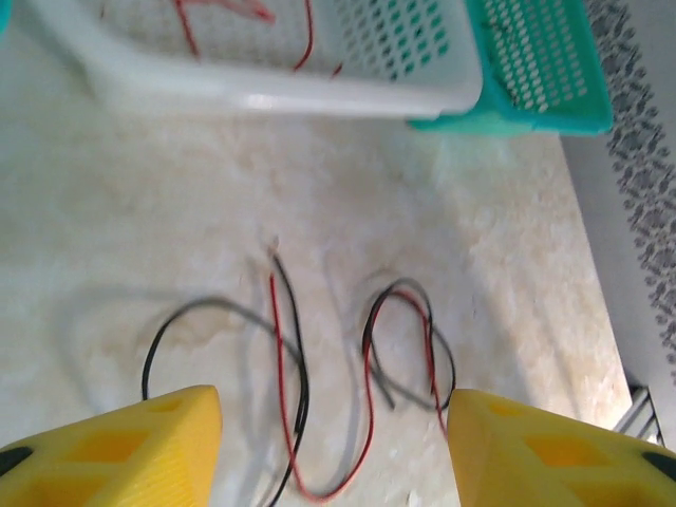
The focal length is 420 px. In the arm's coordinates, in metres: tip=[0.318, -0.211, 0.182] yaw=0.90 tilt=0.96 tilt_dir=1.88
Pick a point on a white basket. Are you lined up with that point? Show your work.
White basket: at (399, 58)
Where the gripper would land if lowered vertically: (138, 391)
Offset right in the image ≈ 0.137 m
Offset up in the image ≈ 0.241 m
Image right, in the arm's axes = (cos(yaw), sin(yaw)) = (cos(0.90), sin(0.90)) = (0.622, 0.783)
Image up, in the arm's axes = (-sin(yaw), cos(yaw)) = (-0.783, 0.622)
Move = offset right × image right + offset up × image up = 0.137 × (0.622, 0.783) + 0.241 × (-0.783, 0.622) = (-0.103, 0.257) m
New position = tip + move = (0.318, -0.211) + (-0.103, 0.257) = (0.215, 0.046) m
Distance to move = √((-0.103)² + 0.257²) = 0.277 m
Lined up (within 0.02 m)? 0.277 ≥ 0.02, so no
